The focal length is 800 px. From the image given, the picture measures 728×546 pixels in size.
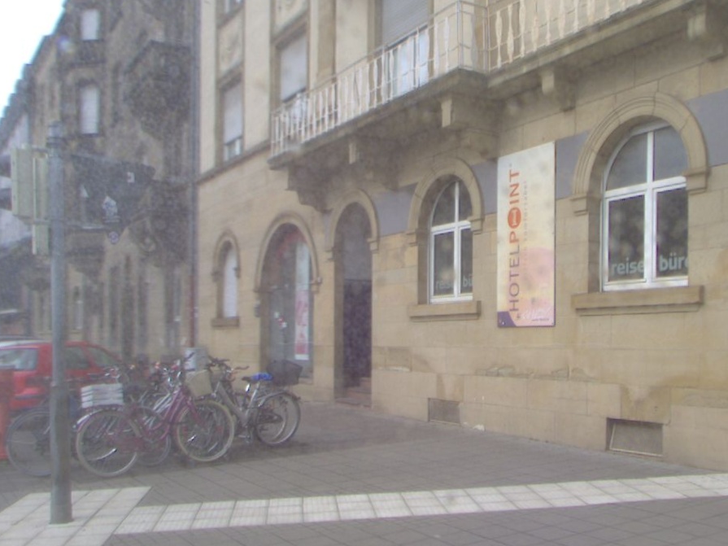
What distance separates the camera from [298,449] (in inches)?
394

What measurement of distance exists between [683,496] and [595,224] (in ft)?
12.1

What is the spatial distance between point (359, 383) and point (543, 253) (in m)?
5.99

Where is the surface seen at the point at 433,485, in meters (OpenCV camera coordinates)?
(0.67, 1.98, 7.60)

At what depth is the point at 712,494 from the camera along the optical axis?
6.81m

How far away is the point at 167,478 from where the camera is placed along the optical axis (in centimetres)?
836

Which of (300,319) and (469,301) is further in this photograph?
(300,319)

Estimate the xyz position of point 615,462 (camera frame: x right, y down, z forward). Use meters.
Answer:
(2.71, 1.97, 8.42)

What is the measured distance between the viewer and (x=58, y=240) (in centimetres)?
677

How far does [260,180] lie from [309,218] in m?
2.74

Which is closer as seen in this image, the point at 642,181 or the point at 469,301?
the point at 642,181

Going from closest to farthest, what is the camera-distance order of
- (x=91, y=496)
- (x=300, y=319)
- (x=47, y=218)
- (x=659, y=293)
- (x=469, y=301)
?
1. (x=47, y=218)
2. (x=91, y=496)
3. (x=659, y=293)
4. (x=469, y=301)
5. (x=300, y=319)

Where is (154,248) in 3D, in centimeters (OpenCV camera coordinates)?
(-668, -73, 2576)

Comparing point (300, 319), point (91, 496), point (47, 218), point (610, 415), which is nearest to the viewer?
point (47, 218)

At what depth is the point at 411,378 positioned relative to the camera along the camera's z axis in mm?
12569

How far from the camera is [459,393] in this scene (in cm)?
1148

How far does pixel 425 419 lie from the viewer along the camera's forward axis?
1216cm

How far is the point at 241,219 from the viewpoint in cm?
1935

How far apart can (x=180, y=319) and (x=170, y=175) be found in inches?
173

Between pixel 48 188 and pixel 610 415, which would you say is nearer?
pixel 48 188

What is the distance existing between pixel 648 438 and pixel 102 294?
27589 millimetres

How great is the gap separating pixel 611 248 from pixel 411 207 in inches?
155

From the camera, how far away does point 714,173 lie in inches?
316
